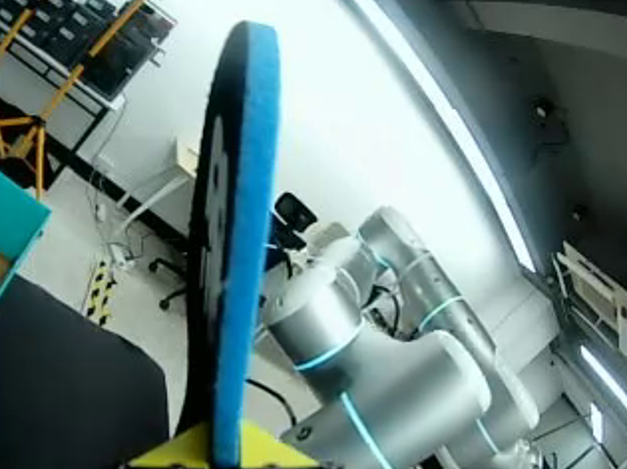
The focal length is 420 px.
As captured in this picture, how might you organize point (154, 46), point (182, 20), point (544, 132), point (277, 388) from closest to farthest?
point (154, 46), point (182, 20), point (277, 388), point (544, 132)

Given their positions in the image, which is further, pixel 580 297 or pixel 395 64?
pixel 580 297

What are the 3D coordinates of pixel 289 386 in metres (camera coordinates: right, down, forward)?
(-0.171, 1.274, 3.373)

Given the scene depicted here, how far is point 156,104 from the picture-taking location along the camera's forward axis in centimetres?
301.8

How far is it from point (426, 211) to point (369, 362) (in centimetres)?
411.0

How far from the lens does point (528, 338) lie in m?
5.624

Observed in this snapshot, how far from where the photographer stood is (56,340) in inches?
25.05

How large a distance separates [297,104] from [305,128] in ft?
0.730

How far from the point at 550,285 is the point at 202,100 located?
478.9 centimetres

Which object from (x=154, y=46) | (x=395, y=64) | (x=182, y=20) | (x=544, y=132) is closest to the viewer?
(x=154, y=46)

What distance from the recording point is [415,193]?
4.170 meters

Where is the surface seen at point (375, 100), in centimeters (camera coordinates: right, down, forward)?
(58.5, -119.0, 360.1)

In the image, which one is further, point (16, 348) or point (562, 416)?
point (562, 416)

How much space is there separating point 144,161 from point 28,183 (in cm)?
108.1

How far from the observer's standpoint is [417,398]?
32.8 cm

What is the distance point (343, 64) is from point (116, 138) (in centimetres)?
197.4

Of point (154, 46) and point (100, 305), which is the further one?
point (154, 46)

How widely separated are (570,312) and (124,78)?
6.030 m

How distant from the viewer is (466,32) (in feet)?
10.852

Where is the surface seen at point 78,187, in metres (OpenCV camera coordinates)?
(-1.840, -0.412, 2.954)

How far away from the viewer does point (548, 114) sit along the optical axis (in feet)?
12.467

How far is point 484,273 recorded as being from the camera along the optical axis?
5035mm

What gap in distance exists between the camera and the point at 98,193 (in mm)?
3130
